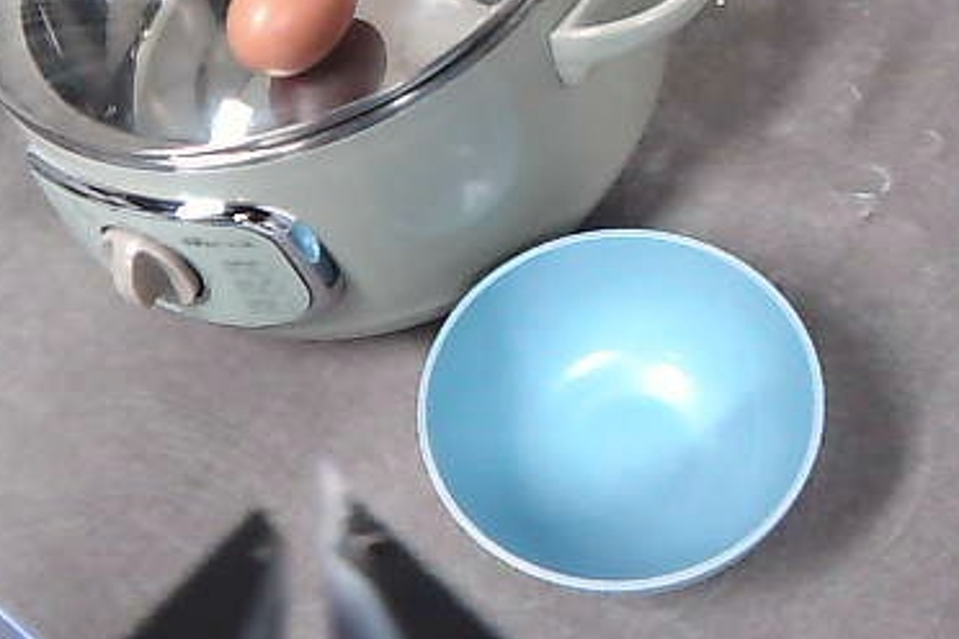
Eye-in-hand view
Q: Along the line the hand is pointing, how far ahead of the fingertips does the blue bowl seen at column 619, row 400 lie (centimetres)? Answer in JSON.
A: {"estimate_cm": 24.6}
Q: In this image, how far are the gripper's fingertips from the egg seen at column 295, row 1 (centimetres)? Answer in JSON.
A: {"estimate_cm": 33.4}
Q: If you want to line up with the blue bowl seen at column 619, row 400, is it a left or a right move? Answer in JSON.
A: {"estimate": "right"}
